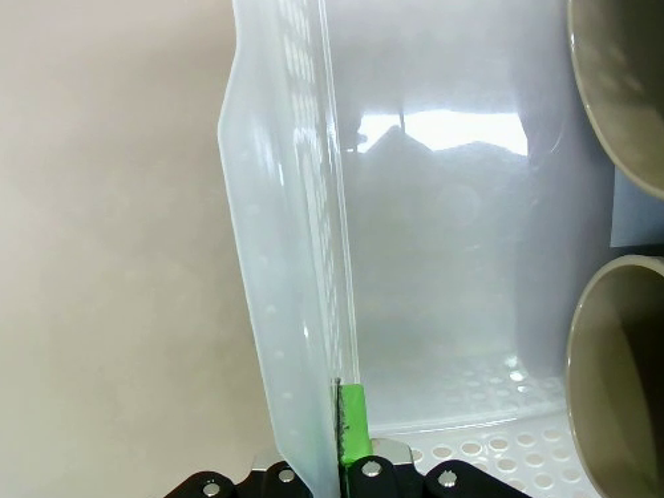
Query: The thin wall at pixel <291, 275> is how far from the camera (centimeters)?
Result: Looks like 8.4 cm.
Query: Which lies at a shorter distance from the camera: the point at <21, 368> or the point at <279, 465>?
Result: The point at <279, 465> is the nearer one.
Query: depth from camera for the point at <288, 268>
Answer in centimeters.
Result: The point at <288, 268> sits about 8.4 cm away.
